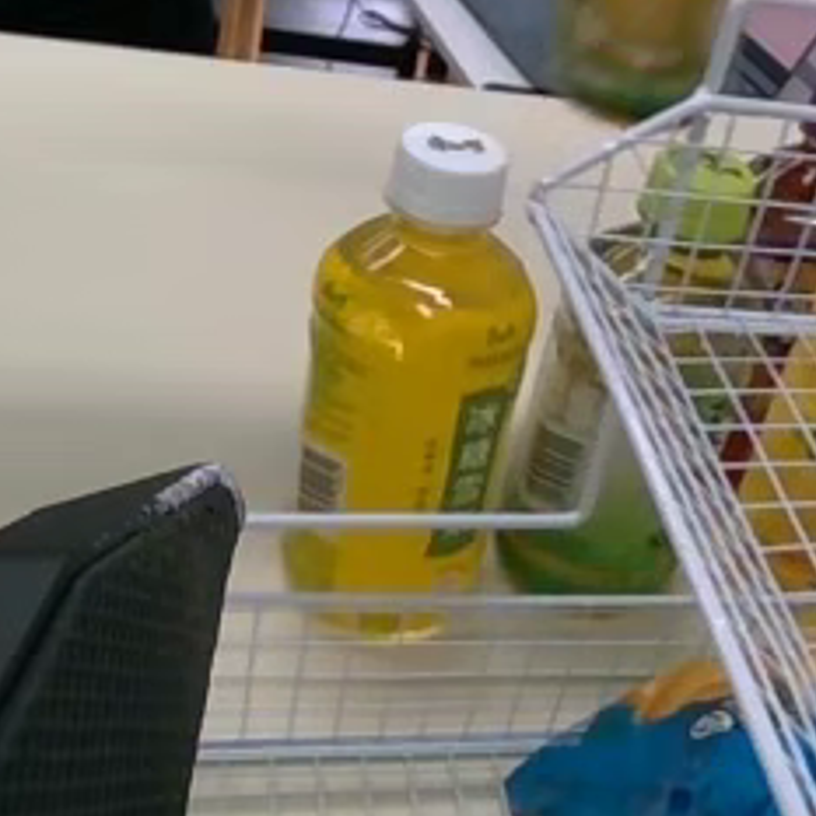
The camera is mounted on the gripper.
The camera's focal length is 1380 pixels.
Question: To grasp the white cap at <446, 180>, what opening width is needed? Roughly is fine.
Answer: ~32 mm

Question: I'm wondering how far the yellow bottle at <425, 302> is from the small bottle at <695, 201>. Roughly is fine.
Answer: ~83 mm

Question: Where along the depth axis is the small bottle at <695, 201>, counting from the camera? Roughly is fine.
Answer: ~351 mm

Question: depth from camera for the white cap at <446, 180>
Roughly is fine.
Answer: ~375 mm

